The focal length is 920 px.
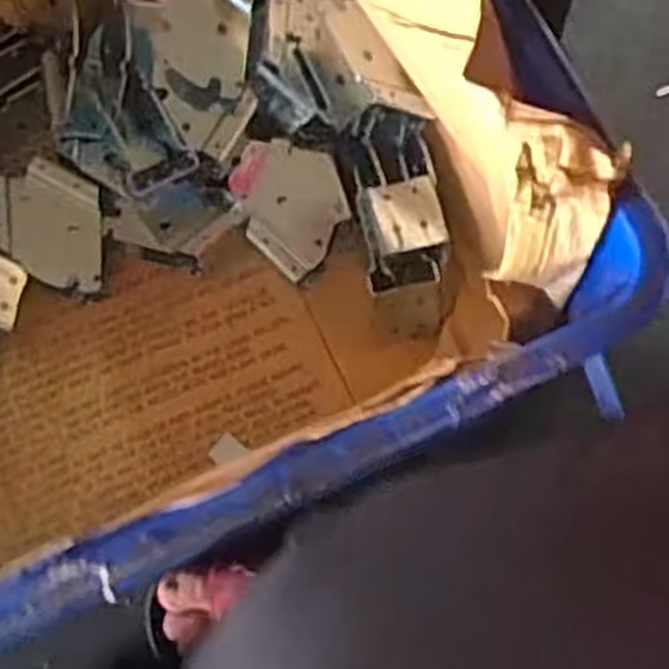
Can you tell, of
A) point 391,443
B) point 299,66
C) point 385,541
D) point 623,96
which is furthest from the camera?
point 623,96

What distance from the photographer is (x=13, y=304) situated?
2.114 feet

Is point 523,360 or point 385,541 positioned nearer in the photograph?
point 385,541

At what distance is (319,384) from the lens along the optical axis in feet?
2.238

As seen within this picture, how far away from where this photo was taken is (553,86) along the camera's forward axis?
0.474 meters

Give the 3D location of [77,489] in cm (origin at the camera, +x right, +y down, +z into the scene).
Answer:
(-18.0, 10.8, 64.9)

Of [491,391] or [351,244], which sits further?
[351,244]

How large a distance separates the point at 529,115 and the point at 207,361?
32.6 cm

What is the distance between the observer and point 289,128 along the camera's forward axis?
2.228ft

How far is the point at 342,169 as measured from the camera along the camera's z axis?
0.671 m

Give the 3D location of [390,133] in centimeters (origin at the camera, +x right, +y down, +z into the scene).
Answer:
(4.0, -14.4, 65.5)

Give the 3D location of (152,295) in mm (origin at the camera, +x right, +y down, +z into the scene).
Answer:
(-137, -29, 689)

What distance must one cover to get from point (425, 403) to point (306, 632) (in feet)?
0.643

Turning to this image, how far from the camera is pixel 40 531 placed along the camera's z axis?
63.8cm

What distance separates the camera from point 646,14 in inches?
31.05

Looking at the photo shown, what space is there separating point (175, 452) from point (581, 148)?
0.360m

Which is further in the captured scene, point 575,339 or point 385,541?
point 575,339

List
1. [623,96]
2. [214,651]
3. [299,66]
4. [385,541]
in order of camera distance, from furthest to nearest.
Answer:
[623,96]
[299,66]
[385,541]
[214,651]

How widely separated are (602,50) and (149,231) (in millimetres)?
418

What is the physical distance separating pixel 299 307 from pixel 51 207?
0.193m

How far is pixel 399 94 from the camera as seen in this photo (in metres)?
0.611

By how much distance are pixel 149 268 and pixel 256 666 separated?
19.18 inches

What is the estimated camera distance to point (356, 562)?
10.94 inches
